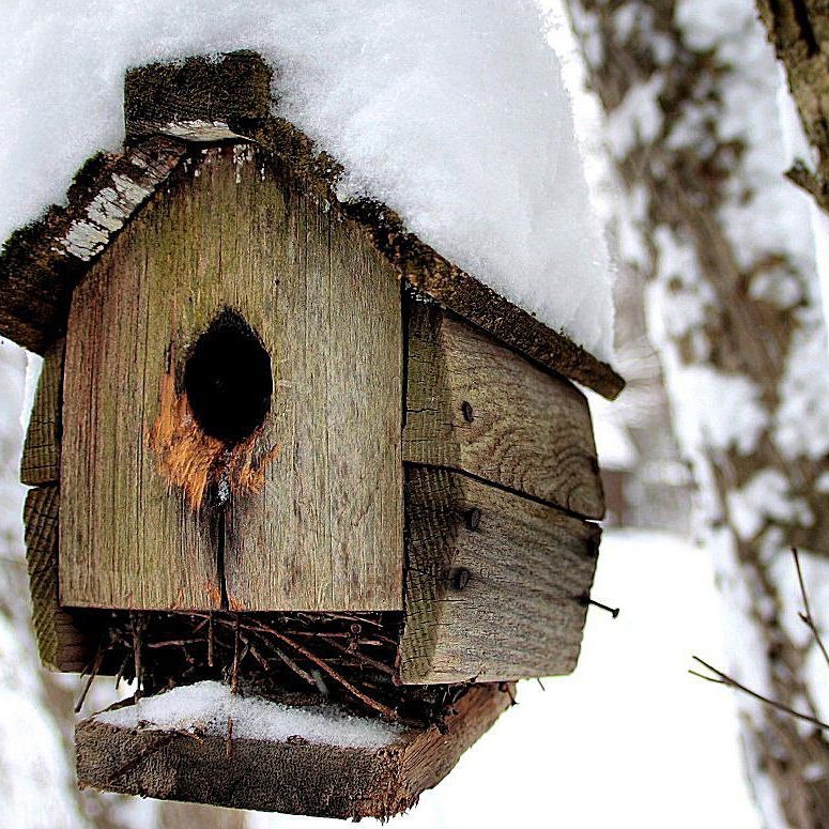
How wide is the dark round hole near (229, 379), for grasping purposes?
34mm
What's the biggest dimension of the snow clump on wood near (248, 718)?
107mm
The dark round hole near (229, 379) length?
51mm
